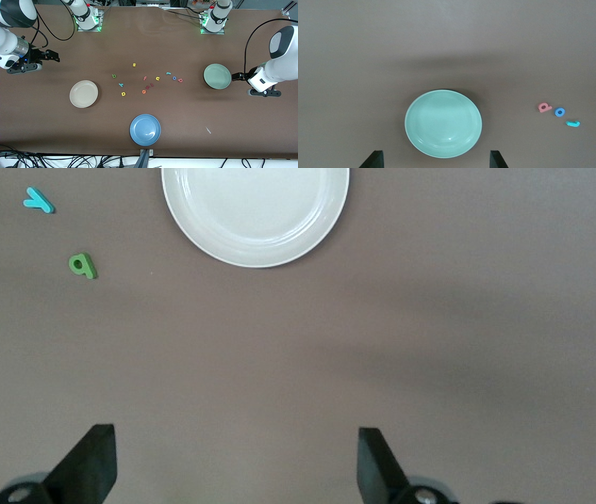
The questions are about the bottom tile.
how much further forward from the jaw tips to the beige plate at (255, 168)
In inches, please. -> Approximately 12.0 inches
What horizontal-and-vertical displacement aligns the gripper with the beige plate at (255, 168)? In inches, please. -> Right: 0.0 inches, up: 6.0 inches
